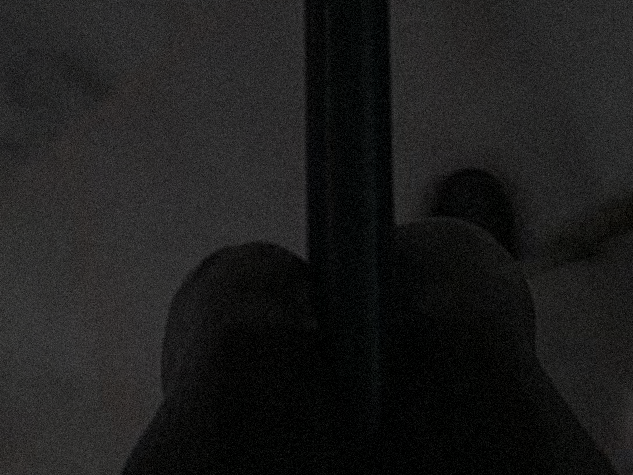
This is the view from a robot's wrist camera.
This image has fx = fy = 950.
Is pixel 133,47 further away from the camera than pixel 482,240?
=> yep
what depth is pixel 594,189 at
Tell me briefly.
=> Pixel 594,189 lies at roughly 64.2 centimetres from the camera.
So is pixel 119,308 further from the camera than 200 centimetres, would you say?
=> nope
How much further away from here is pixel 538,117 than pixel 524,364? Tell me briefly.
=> Along the optical axis, pixel 538,117 is offset behind pixel 524,364 by 56.3 centimetres.
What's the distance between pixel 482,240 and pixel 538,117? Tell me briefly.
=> From pixel 482,240 to pixel 538,117 it is 56.7 centimetres.
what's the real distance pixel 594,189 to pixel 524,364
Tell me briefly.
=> The actual distance between pixel 594,189 and pixel 524,364 is close to 59.5 centimetres.
